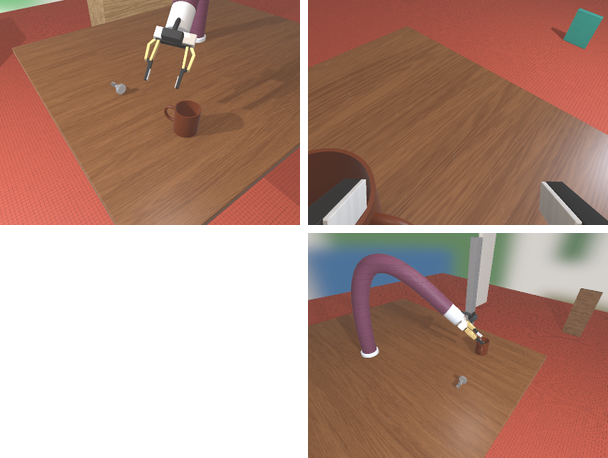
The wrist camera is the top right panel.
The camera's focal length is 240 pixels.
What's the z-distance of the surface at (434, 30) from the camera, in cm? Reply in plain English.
Seen from the camera, the surface at (434, 30) lies at a depth of 225.3 cm.

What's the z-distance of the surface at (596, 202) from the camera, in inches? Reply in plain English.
The camera is separated from the surface at (596, 202) by 10.7 in.

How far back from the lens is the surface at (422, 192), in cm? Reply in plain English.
Looking through the camera, the surface at (422, 192) is about 25.3 cm away.

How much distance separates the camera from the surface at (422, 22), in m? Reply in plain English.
Seen from the camera, the surface at (422, 22) lies at a depth of 2.330 m.

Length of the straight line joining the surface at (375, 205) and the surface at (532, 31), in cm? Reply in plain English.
From the surface at (375, 205) to the surface at (532, 31) it is 262.7 cm.

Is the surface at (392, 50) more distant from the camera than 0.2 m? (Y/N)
Y

